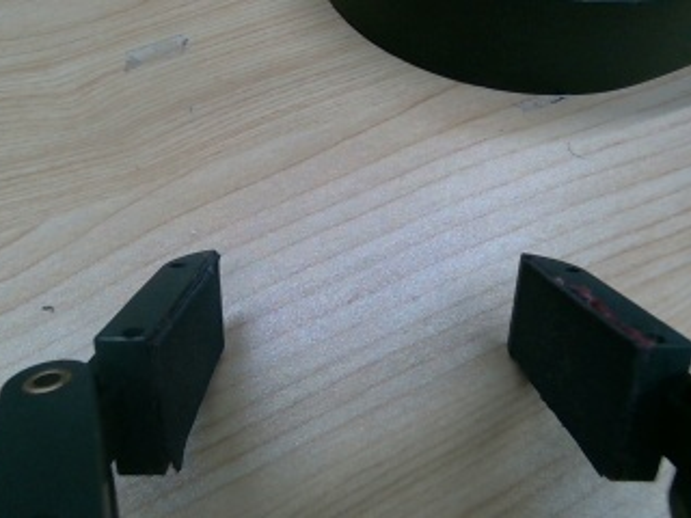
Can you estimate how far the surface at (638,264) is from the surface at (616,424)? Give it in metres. approximately 0.072 m
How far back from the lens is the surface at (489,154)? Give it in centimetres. approximately 13.9 cm
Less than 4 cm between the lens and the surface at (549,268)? no
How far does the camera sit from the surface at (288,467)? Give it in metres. approximately 0.096 m
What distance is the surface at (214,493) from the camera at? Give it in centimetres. approximately 9.3 cm
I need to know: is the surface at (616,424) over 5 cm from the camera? yes
